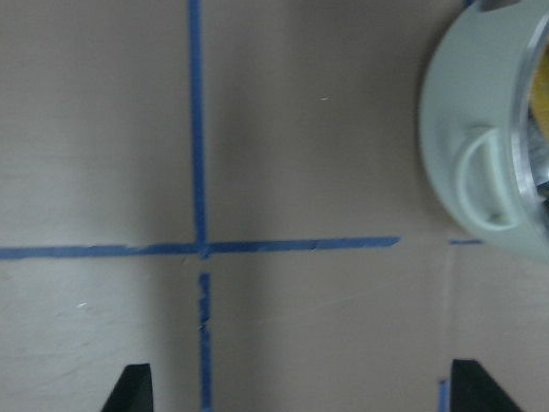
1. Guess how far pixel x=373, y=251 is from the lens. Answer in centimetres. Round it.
About 46 cm.
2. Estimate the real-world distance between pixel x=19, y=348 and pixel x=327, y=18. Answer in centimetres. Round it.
approx 37 cm
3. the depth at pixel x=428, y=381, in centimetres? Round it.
That's 49 cm.
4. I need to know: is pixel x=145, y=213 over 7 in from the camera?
Yes.
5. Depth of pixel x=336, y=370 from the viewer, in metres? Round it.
I'd say 0.47 m.
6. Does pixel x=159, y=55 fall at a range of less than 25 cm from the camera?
No.
